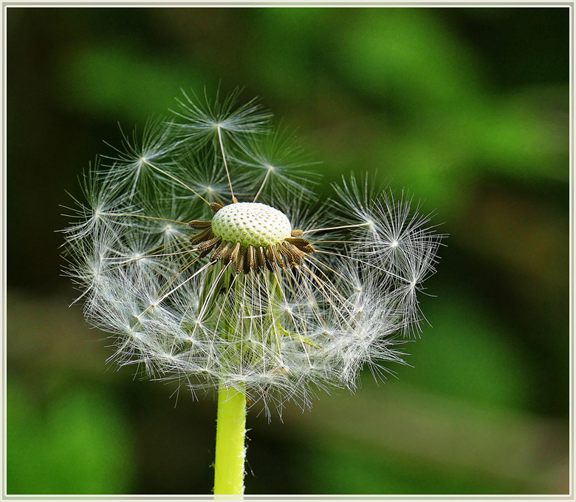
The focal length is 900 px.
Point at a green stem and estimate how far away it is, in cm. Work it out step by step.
Position in the image: (230, 442)
Edge pixels: (228, 494), (232, 388)
Apparent size = √((232 − 228)² + (494 − 388)²) = 106 px
Actual size ≈ 1.2 cm
Distance = focal length × actual size / apparent size = 900 × 1.2 / 106 = 10.2 cm
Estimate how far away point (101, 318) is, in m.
0.118
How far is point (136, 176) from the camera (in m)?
0.137
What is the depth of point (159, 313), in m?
0.122
